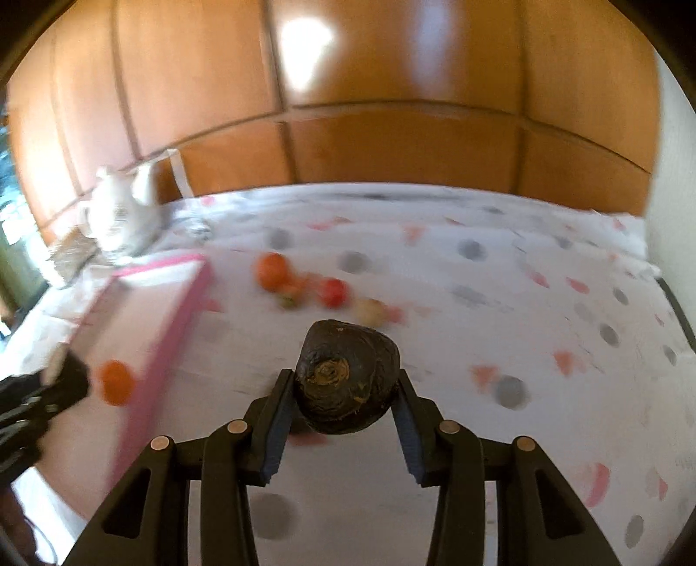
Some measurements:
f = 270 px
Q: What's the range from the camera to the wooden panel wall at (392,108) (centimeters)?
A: 32.1
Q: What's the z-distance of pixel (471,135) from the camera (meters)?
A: 0.321
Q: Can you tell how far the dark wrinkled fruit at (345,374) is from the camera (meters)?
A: 0.101
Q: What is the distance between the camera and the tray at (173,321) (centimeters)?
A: 20.9
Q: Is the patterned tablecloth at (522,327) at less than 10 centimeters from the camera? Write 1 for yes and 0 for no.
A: 0
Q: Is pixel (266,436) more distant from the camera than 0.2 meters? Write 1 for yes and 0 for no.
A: 0
